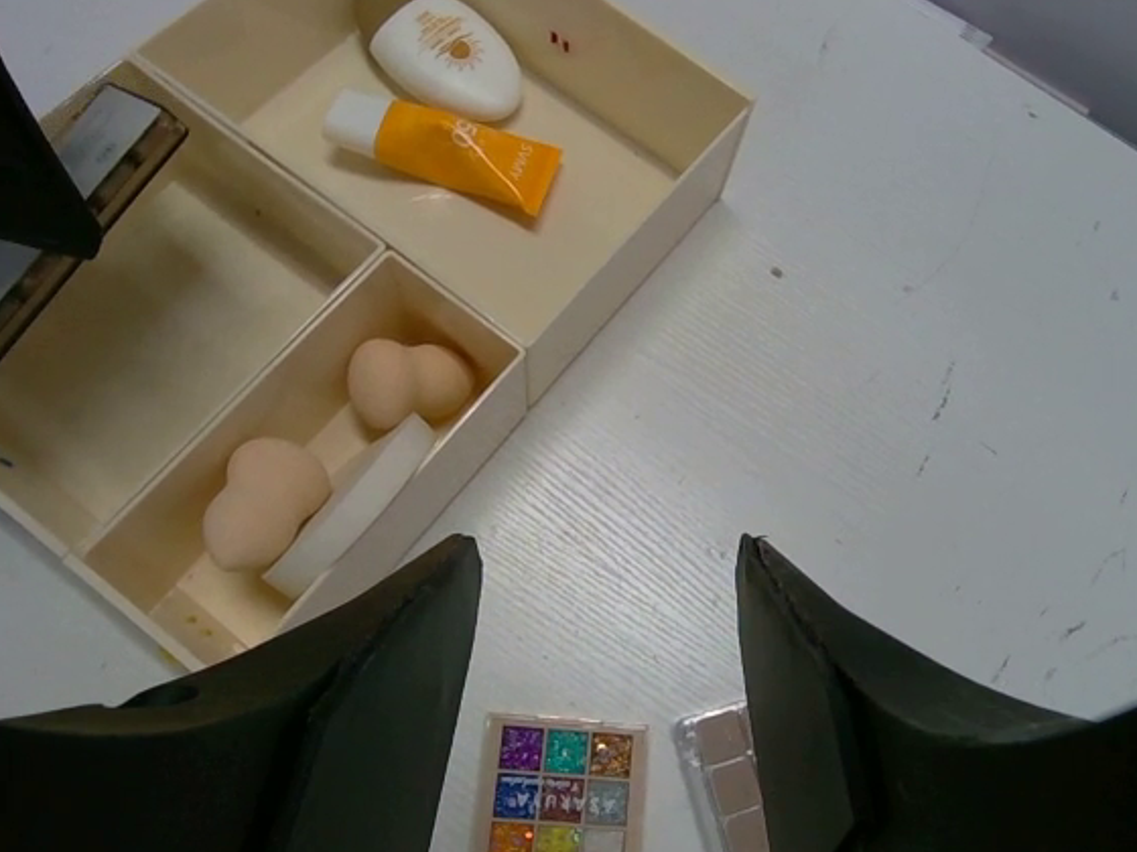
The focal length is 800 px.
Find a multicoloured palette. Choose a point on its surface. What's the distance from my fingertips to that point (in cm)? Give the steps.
Where the fingertips would meet: pixel (606, 557), depth ~ 14.9 cm
Multicoloured palette: pixel (561, 796), depth ~ 33.3 cm
Ahead = object depth - fingertip depth = 33.3 - 14.9 = 18.4 cm
Right of the fingertips ~ -2.7 cm
Down from the fingertips ~ 12.1 cm
Straight-line distance = sqrt(ahead**2 + right**2 + down**2) = sqrt(18.4**2 + (-2.7)**2 + 12.1**2) = 22.2 cm
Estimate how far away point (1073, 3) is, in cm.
47.0
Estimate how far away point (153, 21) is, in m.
0.431
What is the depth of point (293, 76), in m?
0.423
